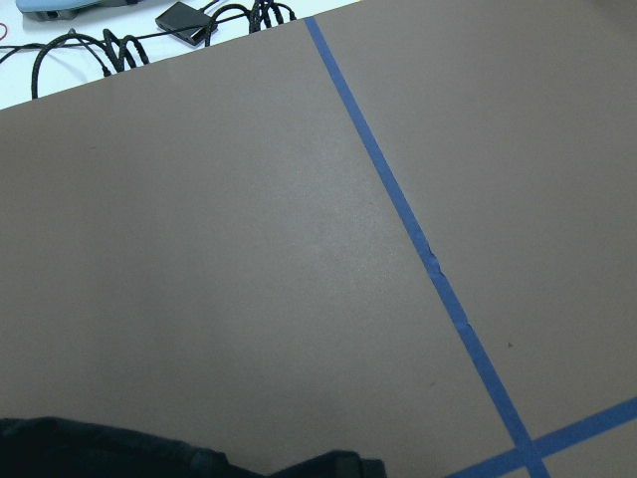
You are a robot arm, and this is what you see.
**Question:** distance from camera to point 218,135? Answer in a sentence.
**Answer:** The distance between the lens and point 218,135 is 15.0 inches.

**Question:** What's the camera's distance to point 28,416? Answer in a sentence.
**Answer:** In this image, the depth of point 28,416 is roughly 11.3 inches.

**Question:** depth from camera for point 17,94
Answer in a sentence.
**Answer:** Point 17,94 appears at a camera distance of 22.8 inches.

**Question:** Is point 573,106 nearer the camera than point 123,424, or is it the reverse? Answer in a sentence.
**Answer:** Checking point 573,106 against point 123,424, the one with less depth is point 123,424.

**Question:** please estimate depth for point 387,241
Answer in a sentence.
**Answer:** The distance between the lens and point 387,241 is 12.8 inches.

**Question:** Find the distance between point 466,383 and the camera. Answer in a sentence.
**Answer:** The scene depth at point 466,383 is 10.9 inches.

